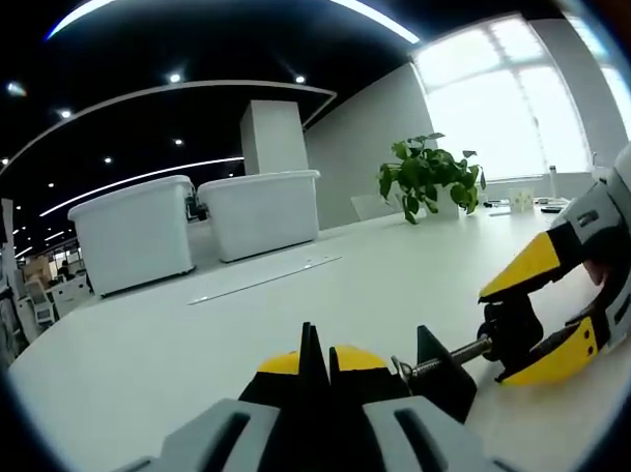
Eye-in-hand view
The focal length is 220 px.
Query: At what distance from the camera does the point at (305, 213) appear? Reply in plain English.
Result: Along the camera's viewing axis, the point at (305, 213) is 730 millimeters out.
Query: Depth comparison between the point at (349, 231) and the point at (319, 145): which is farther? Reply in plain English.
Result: Between the point at (349, 231) and the point at (319, 145), the more distant from the lens is the point at (319, 145).
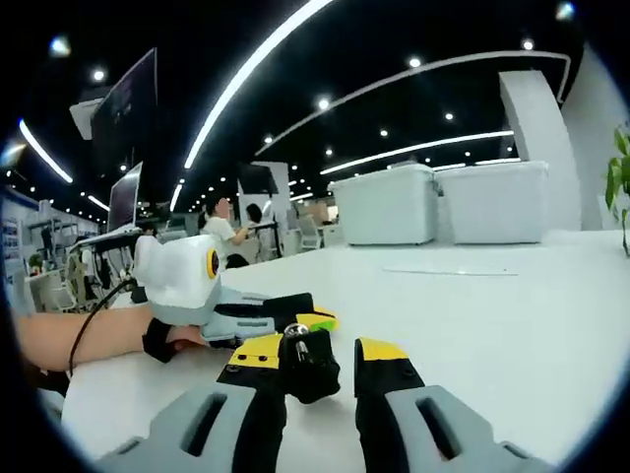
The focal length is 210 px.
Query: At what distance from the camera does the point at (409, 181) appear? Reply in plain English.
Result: Along the camera's viewing axis, the point at (409, 181) is 638 millimeters out.
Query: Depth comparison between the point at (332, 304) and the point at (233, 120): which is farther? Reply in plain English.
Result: Between the point at (332, 304) and the point at (233, 120), the more distant from the lens is the point at (233, 120).
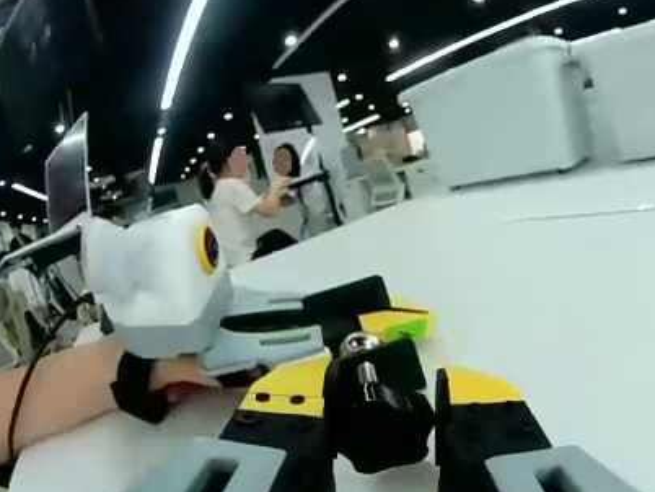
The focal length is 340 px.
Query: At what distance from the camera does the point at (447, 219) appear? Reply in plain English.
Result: Along the camera's viewing axis, the point at (447, 219) is 531 millimeters out.
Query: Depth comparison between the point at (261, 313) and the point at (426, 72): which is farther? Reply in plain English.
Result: Between the point at (261, 313) and the point at (426, 72), the more distant from the lens is the point at (426, 72).
